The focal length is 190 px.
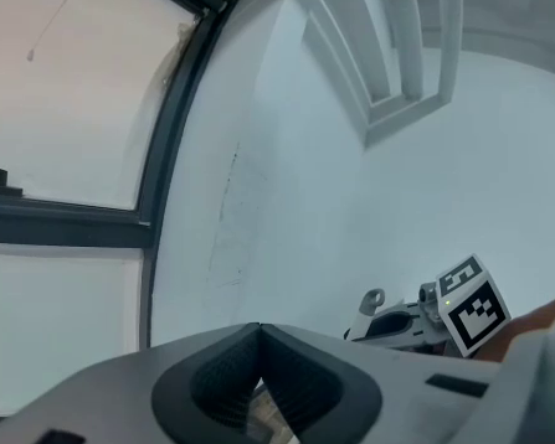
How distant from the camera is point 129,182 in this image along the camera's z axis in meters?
0.468

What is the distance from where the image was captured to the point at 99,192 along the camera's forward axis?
1.320ft

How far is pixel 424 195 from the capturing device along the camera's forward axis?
3.197 ft

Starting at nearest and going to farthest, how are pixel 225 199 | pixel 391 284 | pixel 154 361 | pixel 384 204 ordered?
pixel 154 361 < pixel 225 199 < pixel 391 284 < pixel 384 204

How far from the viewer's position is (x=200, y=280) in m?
0.360

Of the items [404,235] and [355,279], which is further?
[355,279]

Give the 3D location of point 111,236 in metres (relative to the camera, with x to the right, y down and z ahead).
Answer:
(-0.457, 0.034, 0.405)

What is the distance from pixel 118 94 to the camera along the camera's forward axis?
371mm

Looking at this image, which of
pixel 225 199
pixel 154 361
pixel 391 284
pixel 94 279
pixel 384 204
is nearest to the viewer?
pixel 154 361

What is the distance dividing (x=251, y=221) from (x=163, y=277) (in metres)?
0.311

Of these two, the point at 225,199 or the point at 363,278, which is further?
the point at 363,278

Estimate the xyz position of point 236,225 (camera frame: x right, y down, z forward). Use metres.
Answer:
(-0.085, 0.006, 0.384)

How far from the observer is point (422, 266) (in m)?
0.927

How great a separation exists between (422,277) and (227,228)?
112.7 centimetres

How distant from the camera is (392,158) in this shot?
3.588ft

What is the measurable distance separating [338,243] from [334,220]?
210 mm

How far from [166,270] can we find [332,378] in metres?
0.520

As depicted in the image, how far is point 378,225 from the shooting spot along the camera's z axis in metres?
1.100

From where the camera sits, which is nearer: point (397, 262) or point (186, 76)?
point (186, 76)

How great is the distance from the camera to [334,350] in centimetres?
6.8

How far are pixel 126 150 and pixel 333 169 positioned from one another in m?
0.806

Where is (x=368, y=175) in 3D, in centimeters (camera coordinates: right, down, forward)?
(59.3, -30.7, 116.8)

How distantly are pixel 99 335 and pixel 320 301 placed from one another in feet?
3.825
